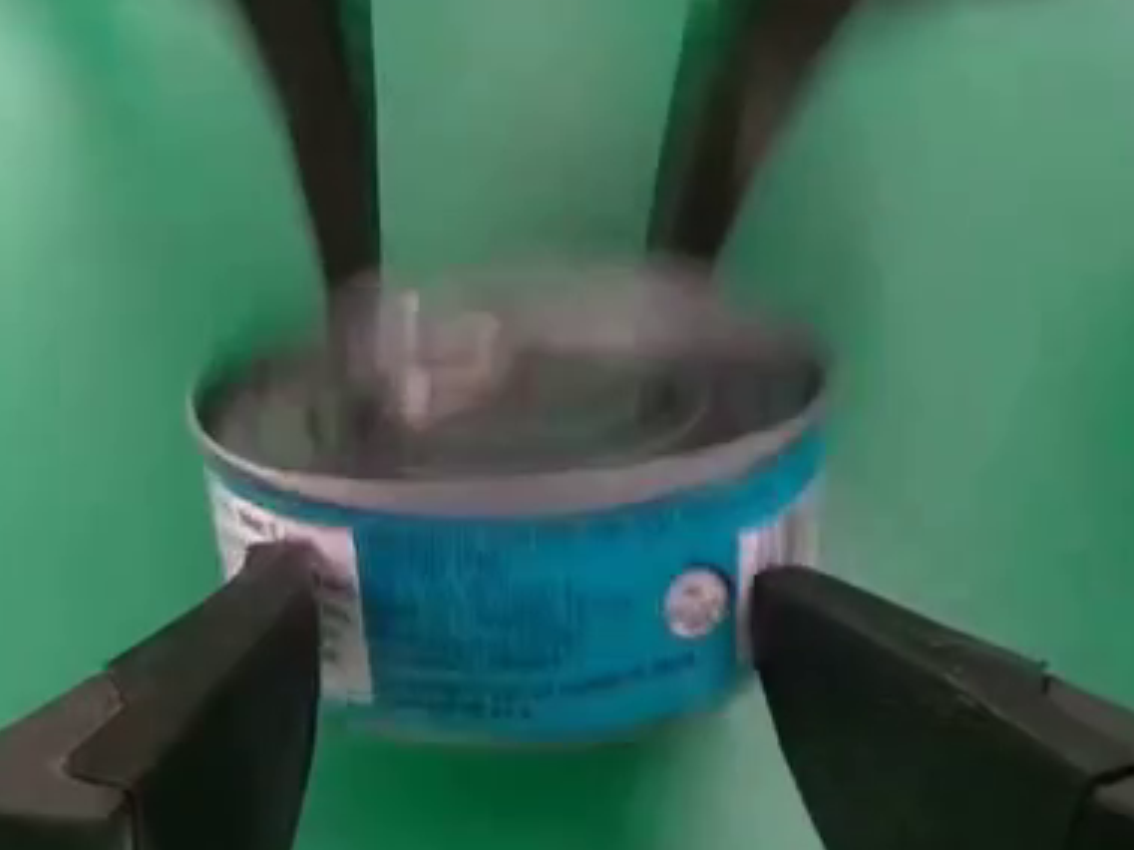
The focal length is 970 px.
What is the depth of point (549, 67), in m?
0.246
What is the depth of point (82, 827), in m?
0.053
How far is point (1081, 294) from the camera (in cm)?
19.5
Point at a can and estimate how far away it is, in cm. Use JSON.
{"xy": [546, 492], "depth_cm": 10.0}
